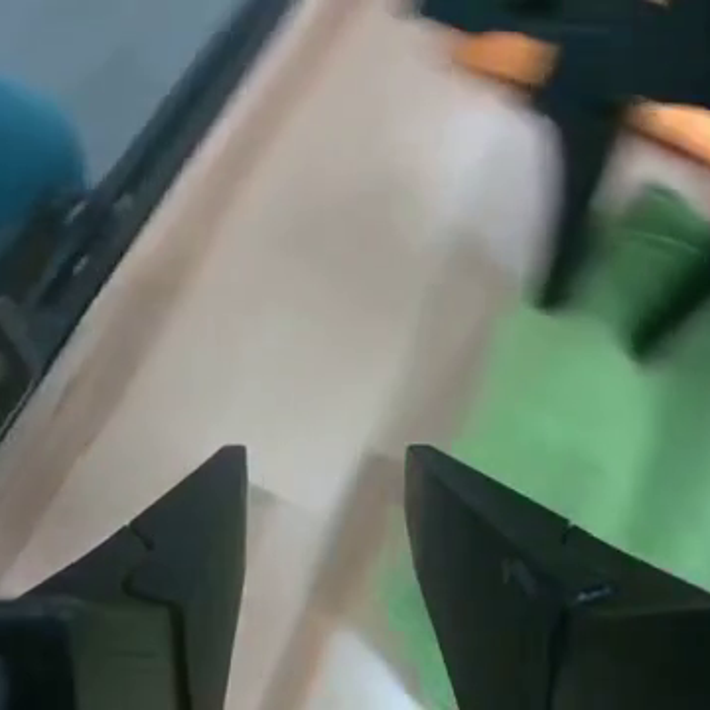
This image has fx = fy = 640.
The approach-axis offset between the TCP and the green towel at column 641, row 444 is 98 mm.
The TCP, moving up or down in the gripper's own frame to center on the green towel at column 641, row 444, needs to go 49 mm down.
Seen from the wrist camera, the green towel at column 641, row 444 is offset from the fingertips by 119 mm right.
